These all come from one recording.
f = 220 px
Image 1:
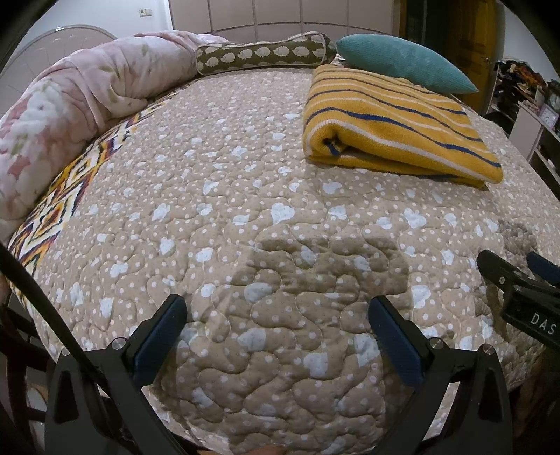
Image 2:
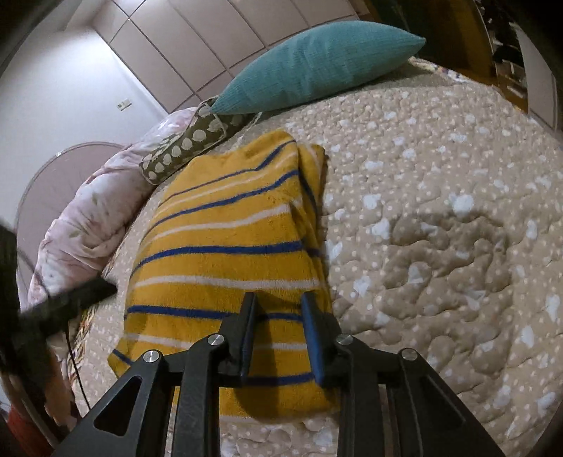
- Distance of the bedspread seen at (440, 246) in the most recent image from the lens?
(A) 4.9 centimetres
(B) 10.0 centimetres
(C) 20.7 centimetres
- B
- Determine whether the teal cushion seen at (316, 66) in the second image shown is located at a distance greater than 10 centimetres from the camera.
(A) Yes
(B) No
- A
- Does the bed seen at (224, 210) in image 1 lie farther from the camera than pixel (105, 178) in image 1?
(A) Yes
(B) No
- B
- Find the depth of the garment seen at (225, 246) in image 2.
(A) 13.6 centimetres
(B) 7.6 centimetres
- A
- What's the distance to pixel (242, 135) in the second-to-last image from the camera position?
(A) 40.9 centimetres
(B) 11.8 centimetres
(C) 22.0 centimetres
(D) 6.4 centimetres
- C
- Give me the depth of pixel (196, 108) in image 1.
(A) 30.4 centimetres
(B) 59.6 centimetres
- A
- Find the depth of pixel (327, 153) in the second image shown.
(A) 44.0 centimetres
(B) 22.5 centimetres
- B
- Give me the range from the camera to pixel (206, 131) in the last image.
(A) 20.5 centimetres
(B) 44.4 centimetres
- B
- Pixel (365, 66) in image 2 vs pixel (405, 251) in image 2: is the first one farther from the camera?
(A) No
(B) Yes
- B
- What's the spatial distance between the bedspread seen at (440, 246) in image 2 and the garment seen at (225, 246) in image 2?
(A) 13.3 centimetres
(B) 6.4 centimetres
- A
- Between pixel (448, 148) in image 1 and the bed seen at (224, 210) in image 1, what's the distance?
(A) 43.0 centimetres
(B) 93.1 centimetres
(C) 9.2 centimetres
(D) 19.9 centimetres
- D
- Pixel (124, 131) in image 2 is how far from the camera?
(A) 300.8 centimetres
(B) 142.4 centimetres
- B
